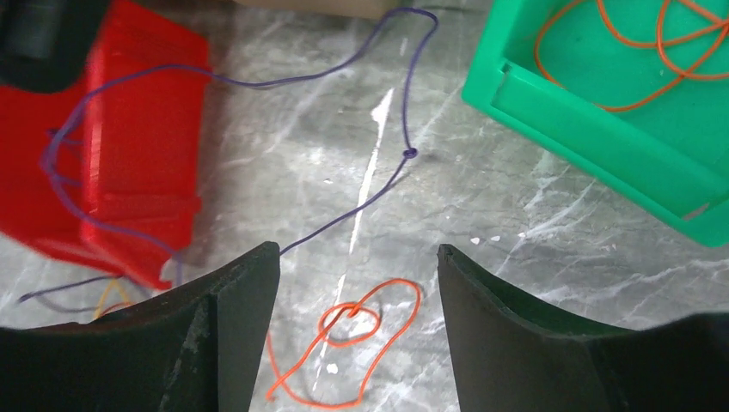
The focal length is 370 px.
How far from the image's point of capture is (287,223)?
24.3 cm

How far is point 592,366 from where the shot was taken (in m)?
0.047

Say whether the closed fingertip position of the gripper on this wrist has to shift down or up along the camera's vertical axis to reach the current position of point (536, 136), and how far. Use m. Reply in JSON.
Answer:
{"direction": "up", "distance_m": 0.047}

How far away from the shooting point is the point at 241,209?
25.5 cm

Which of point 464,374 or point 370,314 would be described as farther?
point 370,314

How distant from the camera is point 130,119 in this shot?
204mm

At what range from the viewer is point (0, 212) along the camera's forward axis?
241 millimetres

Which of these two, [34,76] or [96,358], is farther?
[34,76]

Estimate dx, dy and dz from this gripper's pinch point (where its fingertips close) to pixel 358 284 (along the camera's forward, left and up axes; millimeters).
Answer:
(79, 2, -30)

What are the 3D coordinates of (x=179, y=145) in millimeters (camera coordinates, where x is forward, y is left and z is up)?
(242, 125, 38)

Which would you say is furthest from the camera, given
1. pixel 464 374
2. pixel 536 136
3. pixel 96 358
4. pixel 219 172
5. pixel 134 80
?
pixel 219 172

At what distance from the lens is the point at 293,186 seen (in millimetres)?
241

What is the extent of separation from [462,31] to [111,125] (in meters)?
0.194

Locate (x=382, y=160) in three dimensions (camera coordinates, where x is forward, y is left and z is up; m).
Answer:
(0.221, -0.006, 0.026)

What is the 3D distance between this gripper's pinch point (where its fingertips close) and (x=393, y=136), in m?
0.092

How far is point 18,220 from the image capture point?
25.0 centimetres

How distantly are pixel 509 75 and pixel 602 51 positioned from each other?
0.067 metres

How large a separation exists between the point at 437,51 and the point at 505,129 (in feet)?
0.192

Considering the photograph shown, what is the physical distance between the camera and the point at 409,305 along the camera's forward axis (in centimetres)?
21.9

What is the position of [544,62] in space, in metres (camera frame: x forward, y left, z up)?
(0.185, -0.087, 0.071)

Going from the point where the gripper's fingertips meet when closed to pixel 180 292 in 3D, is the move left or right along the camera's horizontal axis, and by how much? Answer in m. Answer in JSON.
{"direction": "left", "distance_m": 0.042}

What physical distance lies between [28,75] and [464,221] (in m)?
0.186

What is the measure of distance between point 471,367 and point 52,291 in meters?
0.381

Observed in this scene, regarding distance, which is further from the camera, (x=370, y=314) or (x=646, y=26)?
(x=370, y=314)

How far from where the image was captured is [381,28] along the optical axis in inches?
8.60

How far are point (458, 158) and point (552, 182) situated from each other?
50mm

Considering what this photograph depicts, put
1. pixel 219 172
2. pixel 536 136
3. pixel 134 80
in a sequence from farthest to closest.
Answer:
1. pixel 219 172
2. pixel 134 80
3. pixel 536 136
